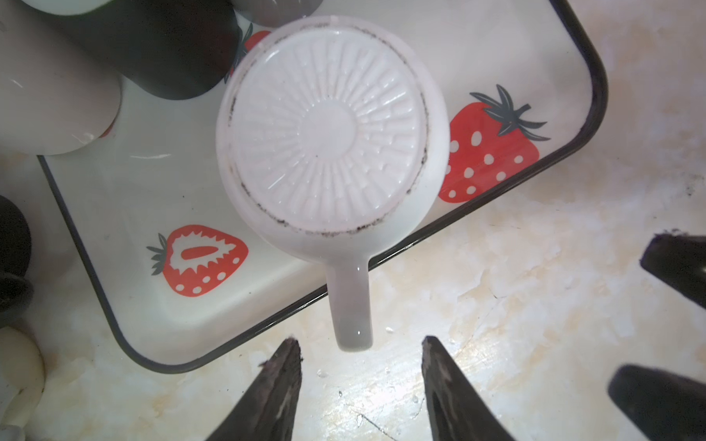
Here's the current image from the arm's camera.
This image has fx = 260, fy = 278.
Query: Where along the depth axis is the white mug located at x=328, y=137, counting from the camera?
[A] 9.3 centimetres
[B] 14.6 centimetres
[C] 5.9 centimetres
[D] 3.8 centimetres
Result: A
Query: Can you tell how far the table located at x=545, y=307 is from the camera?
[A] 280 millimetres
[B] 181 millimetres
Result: B
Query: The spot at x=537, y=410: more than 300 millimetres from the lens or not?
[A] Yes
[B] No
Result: B
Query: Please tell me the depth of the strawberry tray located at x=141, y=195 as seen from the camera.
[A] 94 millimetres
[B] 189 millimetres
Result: B
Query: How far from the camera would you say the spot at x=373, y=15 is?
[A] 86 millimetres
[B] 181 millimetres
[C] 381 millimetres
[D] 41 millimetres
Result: B
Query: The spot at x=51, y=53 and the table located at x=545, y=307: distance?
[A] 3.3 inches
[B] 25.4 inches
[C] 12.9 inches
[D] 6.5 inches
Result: C
